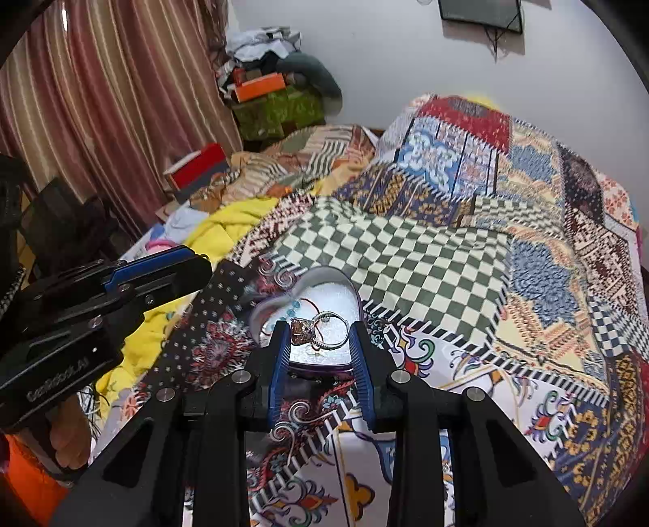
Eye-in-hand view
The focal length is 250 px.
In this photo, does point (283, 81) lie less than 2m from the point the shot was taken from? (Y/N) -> Y
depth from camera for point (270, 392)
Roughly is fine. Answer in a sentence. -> It's 0.07m away.
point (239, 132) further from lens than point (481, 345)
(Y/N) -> Y
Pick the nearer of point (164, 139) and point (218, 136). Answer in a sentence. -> Pretty sure it's point (164, 139).
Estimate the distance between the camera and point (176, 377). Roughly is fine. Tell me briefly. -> 0.23m, roughly.
